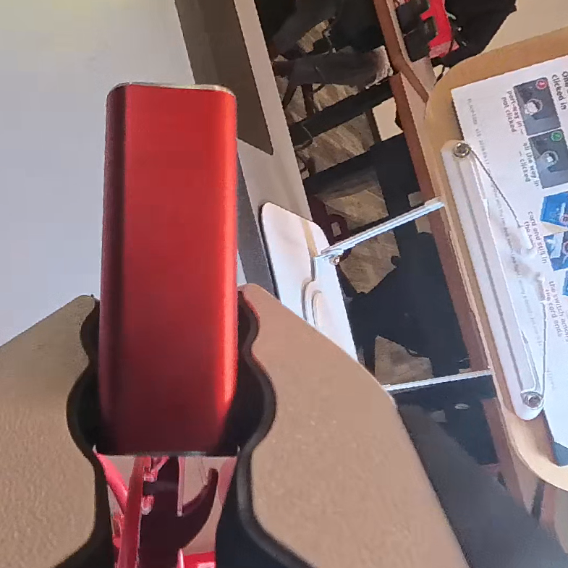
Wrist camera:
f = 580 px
depth from camera for the spot at (417, 257) -> about 188.8 cm
Say whether the spot at (65, 137) sits closer to the lens than the red switch at (167, 247) does. Answer yes or no. -> no
At what distance from the camera does the spot at (45, 80) appear? -> about 31.2 cm
What is the distance between the camera and the spot at (117, 142)? -> about 9.7 cm
What's the 3D distance the red switch at (167, 247) to the spot at (28, 535)? -> about 4.9 cm
Taking depth into account, what's the distance between the spot at (255, 202) and the spot at (417, 257)? -> about 141.8 cm
